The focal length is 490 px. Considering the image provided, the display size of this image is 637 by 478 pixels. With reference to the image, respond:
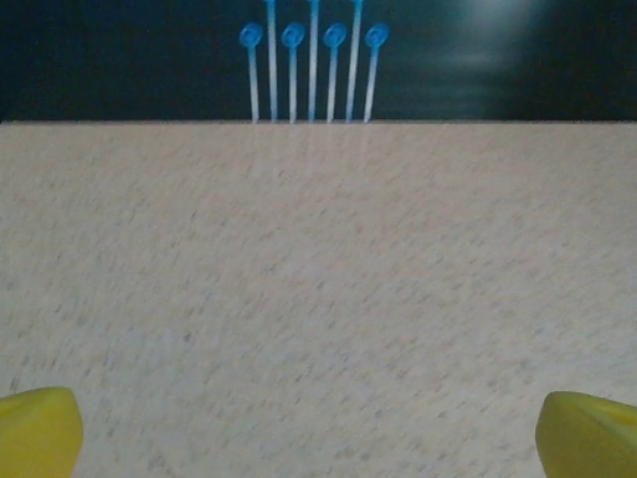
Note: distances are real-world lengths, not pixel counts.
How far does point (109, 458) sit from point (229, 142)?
292mm

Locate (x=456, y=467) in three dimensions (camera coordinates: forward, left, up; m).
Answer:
(0.260, -0.073, -0.122)

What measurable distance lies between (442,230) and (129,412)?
0.257 m

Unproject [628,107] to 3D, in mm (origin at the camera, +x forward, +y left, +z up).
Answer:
(492, -312, 132)

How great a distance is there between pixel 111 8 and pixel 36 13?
0.212 feet

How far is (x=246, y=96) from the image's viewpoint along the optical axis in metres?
0.462

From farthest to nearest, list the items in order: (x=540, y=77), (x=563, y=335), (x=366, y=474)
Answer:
(x=540, y=77) > (x=563, y=335) > (x=366, y=474)

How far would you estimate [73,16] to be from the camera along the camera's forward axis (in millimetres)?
402

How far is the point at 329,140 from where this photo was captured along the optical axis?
462mm

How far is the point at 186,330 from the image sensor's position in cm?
31.1

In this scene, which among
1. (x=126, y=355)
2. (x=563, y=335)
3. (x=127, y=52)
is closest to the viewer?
(x=126, y=355)

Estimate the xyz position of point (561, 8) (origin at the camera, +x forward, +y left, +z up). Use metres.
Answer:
(0.420, -0.209, 0.199)

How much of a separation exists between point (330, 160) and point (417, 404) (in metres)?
0.234

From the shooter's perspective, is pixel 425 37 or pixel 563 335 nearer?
pixel 563 335

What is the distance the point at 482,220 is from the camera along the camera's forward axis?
393 mm

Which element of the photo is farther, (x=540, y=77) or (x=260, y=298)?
(x=540, y=77)

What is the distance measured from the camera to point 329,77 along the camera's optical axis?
453 millimetres

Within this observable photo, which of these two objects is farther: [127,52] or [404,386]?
[127,52]

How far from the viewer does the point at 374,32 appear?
0.425m

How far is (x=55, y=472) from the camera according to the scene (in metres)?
0.081

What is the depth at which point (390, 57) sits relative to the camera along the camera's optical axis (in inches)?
17.44

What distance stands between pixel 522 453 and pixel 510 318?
91 mm

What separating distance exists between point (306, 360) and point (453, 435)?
3.72 inches
